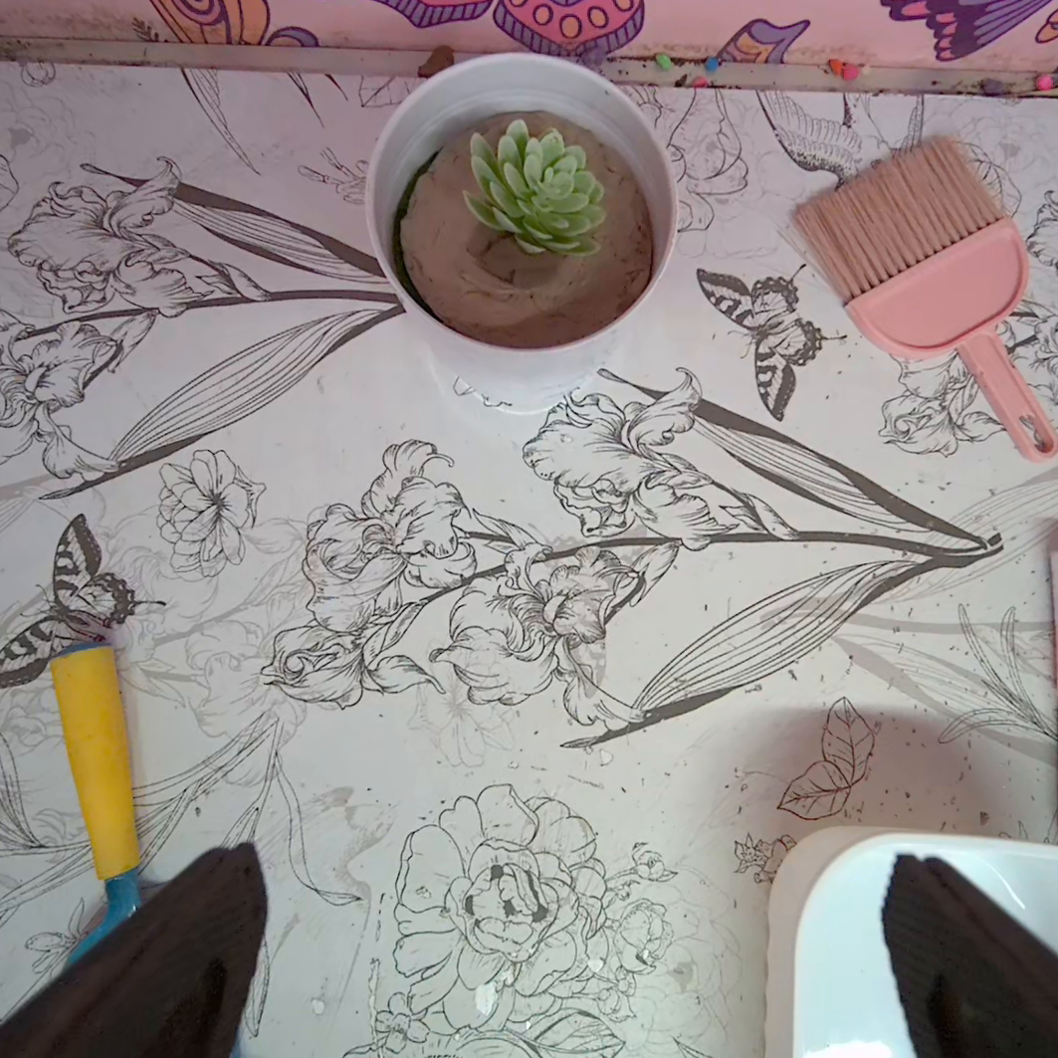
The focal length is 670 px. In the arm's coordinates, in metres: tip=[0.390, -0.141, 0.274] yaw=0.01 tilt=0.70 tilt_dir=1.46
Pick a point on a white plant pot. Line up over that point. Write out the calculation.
White plant pot: pixel (486, 86)
Spot straight below the gripper: (539, 735)
Error right in the picture ≈ -0.027 m
Error up in the picture ≈ 0.266 m
Picture right, in the arm's axes = (cos(yaw), sin(yaw)) = (cos(0.01), sin(0.01)) = (1.000, 0.010)
Picture up, in the arm's axes = (-sin(yaw), cos(yaw)) = (-0.010, 1.000)
Move = error right × picture right + error up × picture up = -0.027 × (1.000, 0.010) + 0.266 × (-0.010, 1.000) = (-0.030, 0.266) m
Goal = tip + move = (0.390, -0.141) + (-0.030, 0.266) = (0.360, 0.125) m
Distance to move = √((-0.030)² + 0.266²) = 0.268 m
Lined up before the move (within 0.02 m)? 0.268 ≥ 0.02, so no
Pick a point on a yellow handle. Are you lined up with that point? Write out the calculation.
Yellow handle: pixel (82, 666)
Spot straight below the gripper: (539, 735)
Error right in the picture ≈ -0.218 m
Error up in the picture ≈ 0.034 m
Picture right, in the arm's axes = (cos(yaw), sin(yaw)) = (cos(0.01), sin(0.01)) = (1.000, 0.010)
Picture up, in the arm's axes = (-sin(yaw), cos(yaw)) = (-0.010, 1.000)
Move = error right × picture right + error up × picture up = -0.218 × (1.000, 0.010) + 0.034 × (-0.010, 1.000) = (-0.218, 0.032) m
Goal = tip + move = (0.390, -0.141) + (-0.218, 0.032) = (0.172, -0.109) m
Distance to move = √((-0.218)² + 0.032²) = 0.220 m
Lined up (within 0.02 m)? 0.220 ≥ 0.02, so no
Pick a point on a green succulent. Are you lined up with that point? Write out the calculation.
Green succulent: pixel (539, 202)
Spot straight below the gripper: (539, 735)
Error right in the picture ≈ -0.004 m
Error up in the picture ≈ 0.201 m
Picture right, in the arm's axes = (cos(yaw), sin(yaw)) = (cos(0.01), sin(0.01)) = (1.000, 0.010)
Picture up, in the arm's axes = (-sin(yaw), cos(yaw)) = (-0.010, 1.000)
Move = error right × picture right + error up × picture up = -0.004 × (1.000, 0.010) + 0.201 × (-0.010, 1.000) = (-0.006, 0.201) m
Goal = tip + move = (0.390, -0.141) + (-0.006, 0.201) = (0.384, 0.060) m
Distance to move = √((-0.006)² + 0.201²) = 0.201 m
Lined up (within 0.02 m)? 0.201 ≥ 0.02, so no
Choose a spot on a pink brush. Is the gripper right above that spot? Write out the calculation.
Pink brush: pixel (911, 235)
Spot straight below the gripper: (539, 735)
Error right in the picture ≈ 0.224 m
Error up in the picture ≈ 0.271 m
Picture right, in the arm's axes = (cos(yaw), sin(yaw)) = (cos(0.01), sin(0.01)) = (1.000, 0.010)
Picture up, in the arm's axes = (-sin(yaw), cos(yaw)) = (-0.010, 1.000)
Move = error right × picture right + error up × picture up = 0.224 × (1.000, 0.010) + 0.271 × (-0.010, 1.000) = (0.221, 0.273) m
Goal = tip + move = (0.390, -0.141) + (0.221, 0.273) = (0.611, 0.132) m
Distance to move = √(0.221² + 0.273²) = 0.351 m
Lined up (within 0.02 m)? 0.351 ≥ 0.02, so no
